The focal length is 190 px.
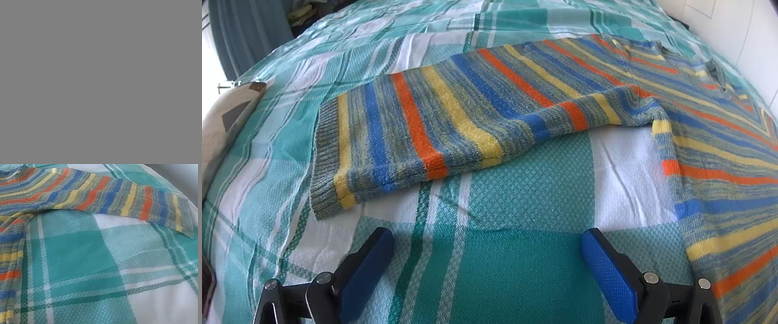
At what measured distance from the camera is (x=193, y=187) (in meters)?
1.056

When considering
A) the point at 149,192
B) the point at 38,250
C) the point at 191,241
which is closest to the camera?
the point at 38,250

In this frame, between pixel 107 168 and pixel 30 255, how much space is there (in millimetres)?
262

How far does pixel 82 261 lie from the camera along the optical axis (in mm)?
194

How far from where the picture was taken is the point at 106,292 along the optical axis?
169mm

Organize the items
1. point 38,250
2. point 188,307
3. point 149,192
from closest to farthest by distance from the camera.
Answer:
1. point 188,307
2. point 38,250
3. point 149,192

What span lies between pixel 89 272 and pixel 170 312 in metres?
0.090

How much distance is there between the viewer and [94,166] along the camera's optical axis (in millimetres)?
374

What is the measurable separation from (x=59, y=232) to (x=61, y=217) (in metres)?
0.031

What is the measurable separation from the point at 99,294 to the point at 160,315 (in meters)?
0.062

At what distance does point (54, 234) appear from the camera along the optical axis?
0.221m

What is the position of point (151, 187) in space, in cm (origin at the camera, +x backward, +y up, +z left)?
(-32.4, 10.6, -10.0)

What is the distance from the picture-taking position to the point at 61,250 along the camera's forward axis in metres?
0.203

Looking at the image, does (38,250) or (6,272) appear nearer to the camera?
(6,272)

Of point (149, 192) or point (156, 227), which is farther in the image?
point (149, 192)

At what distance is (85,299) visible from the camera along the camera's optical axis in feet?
0.526

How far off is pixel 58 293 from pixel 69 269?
30mm

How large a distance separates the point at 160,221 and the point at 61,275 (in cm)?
16.4

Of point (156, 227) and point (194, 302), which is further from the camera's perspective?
point (156, 227)

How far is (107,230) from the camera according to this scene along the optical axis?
0.236 meters

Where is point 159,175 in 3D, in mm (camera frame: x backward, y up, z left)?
(-402, 162, -148)

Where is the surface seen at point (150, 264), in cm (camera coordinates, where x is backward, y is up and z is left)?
(-20.0, -2.1, -5.7)

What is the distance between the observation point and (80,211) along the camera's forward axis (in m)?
0.257
